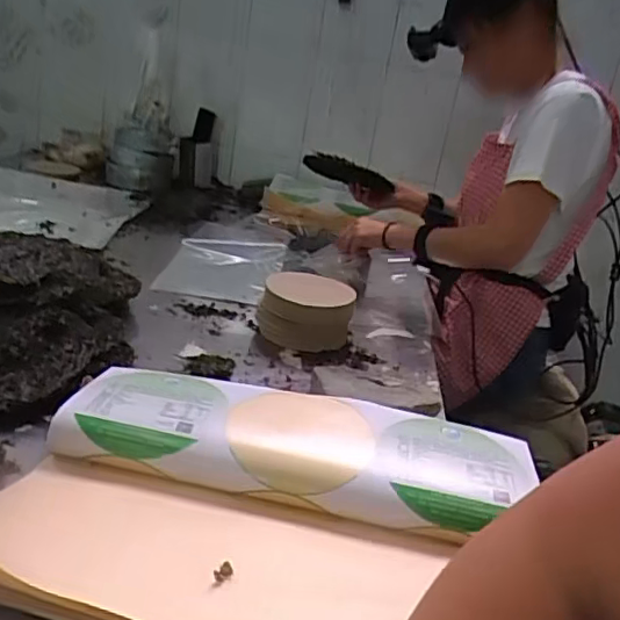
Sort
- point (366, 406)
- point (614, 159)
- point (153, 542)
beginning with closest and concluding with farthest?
1. point (153, 542)
2. point (366, 406)
3. point (614, 159)

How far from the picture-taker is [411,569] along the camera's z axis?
23.08 inches

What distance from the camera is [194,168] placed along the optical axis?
203.3 cm

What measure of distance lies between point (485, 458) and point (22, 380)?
525 millimetres

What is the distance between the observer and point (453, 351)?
1.208 meters

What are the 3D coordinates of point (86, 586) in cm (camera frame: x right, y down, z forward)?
(-16.7, 20.6, 49.1)

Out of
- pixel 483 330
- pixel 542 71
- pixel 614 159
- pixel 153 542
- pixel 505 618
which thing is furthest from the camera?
pixel 542 71

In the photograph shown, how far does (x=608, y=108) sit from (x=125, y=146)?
50.29 inches

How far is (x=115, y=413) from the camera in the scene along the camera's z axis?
0.683 metres

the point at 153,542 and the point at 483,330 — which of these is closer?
the point at 153,542

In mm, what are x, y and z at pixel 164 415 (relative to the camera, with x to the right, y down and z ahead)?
(-155, 112, 699)

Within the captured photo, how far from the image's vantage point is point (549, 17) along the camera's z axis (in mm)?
1252

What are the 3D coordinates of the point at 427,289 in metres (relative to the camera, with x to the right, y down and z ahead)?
(0.237, -0.041, 1.325)

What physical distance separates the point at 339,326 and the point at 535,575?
0.779 metres

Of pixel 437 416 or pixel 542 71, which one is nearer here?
pixel 437 416

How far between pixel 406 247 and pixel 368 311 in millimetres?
141

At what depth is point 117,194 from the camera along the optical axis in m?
1.769

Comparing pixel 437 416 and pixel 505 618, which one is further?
pixel 437 416

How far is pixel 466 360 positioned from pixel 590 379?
10.86 inches

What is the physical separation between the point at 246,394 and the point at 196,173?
1.414 m

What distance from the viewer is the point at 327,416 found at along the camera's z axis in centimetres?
74.1

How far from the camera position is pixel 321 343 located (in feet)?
3.469

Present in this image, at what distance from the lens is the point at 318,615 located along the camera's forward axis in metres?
0.528
